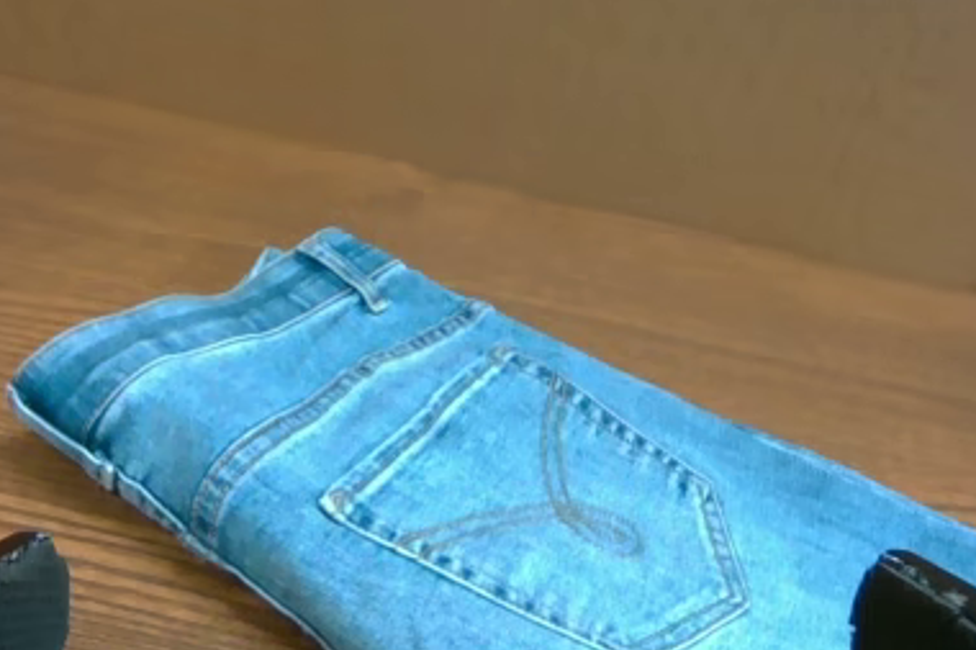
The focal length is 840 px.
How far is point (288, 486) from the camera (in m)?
0.28
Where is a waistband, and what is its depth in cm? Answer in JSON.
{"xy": [91, 360], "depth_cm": 29.9}
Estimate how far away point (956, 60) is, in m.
0.54
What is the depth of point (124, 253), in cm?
43.6
